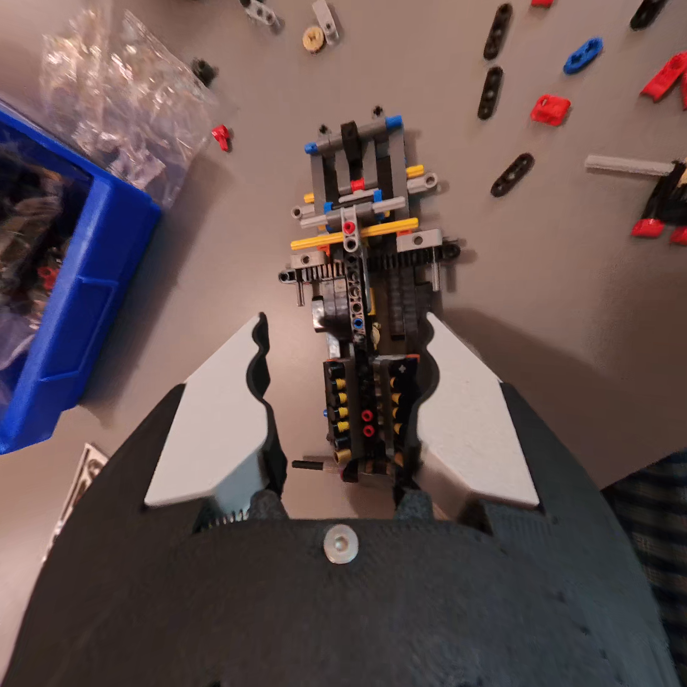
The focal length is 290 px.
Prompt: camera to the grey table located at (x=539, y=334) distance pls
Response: ~6.1 inches

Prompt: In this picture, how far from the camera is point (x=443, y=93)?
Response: ~6.3 inches

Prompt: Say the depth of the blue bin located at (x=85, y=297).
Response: ~7.2 inches

